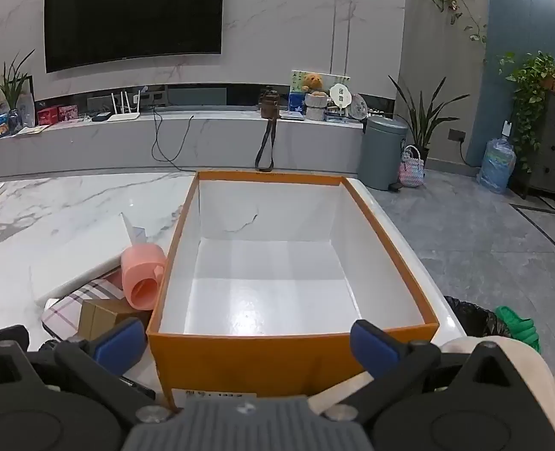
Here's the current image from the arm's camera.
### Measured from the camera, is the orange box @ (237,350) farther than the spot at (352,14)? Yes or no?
No.

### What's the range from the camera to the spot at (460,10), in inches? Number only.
66

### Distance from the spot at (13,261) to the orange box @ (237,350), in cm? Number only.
45

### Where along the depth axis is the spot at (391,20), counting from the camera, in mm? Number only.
1753

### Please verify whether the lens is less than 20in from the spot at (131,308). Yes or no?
Yes.

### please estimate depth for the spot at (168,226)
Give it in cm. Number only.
53

